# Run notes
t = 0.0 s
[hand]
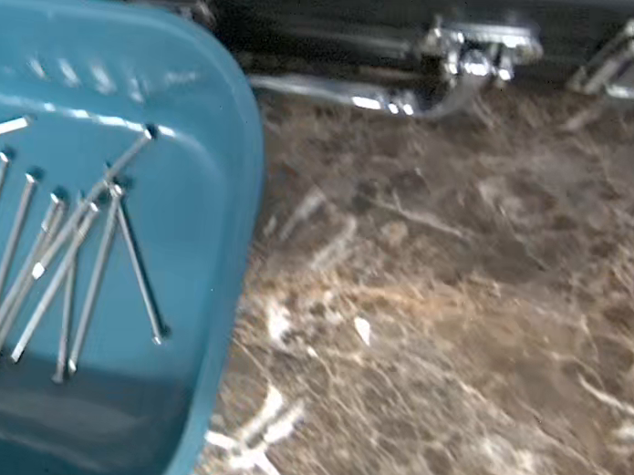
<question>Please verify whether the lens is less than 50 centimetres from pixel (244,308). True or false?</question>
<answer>True</answer>
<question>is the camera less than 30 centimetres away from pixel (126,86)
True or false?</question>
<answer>True</answer>
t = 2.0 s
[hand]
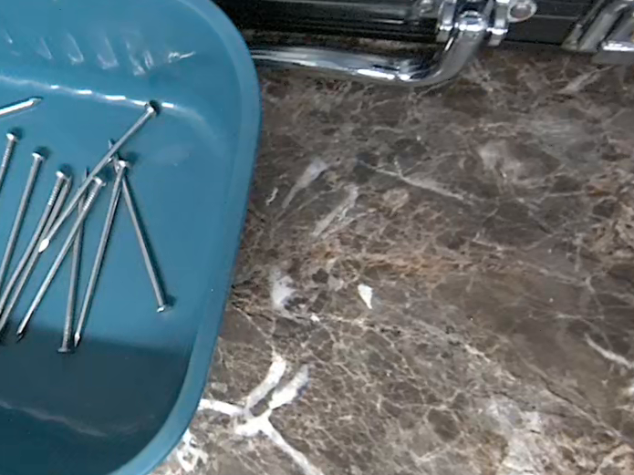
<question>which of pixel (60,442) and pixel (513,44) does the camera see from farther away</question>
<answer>Pixel (513,44)</answer>
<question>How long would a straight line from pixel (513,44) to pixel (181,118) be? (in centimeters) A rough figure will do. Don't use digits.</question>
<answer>Twelve centimetres</answer>
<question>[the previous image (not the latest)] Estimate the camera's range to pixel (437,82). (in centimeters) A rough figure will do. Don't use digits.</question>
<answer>Twenty-six centimetres</answer>
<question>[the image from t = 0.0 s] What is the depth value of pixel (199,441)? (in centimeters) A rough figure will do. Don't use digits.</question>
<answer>Seventeen centimetres</answer>
